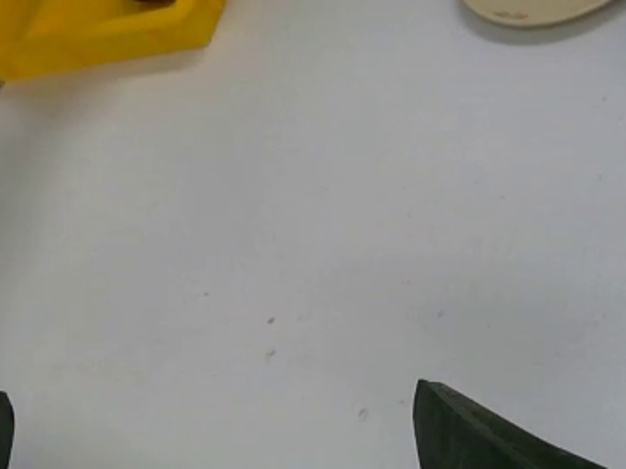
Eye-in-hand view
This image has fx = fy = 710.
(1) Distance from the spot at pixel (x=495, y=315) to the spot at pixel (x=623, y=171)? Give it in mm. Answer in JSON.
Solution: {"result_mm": 118}
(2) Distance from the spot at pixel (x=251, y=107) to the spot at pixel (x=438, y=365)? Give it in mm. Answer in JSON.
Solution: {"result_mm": 305}
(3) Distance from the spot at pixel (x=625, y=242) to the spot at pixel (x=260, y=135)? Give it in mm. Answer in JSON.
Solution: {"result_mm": 308}
